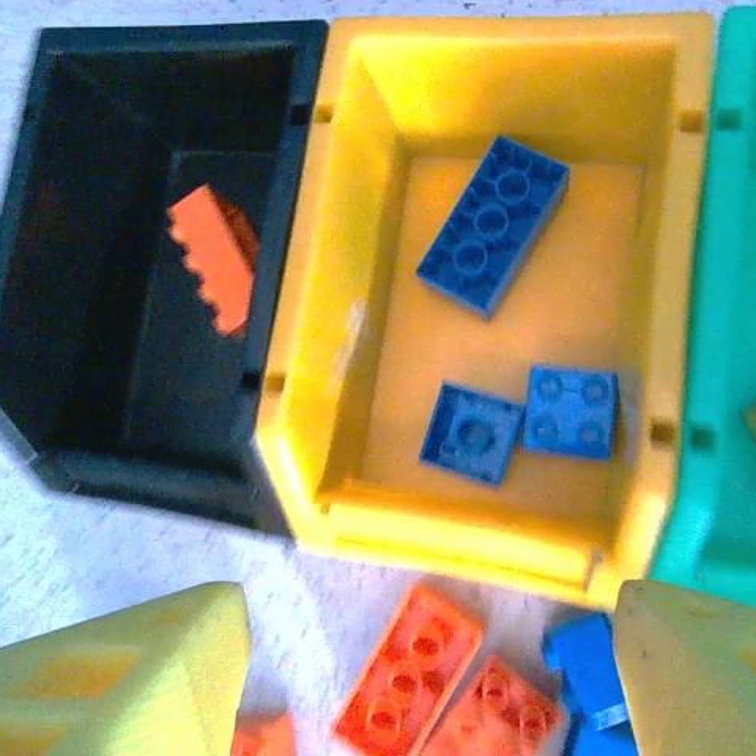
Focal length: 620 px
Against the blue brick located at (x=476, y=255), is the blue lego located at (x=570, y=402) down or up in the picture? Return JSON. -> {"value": "down"}
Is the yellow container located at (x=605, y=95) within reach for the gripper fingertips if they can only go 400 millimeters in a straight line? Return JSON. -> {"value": true}
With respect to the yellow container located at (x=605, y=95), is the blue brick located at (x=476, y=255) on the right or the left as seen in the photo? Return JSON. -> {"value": "left"}
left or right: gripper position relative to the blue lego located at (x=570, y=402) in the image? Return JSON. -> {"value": "left"}
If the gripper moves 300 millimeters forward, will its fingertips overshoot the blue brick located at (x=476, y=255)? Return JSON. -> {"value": true}
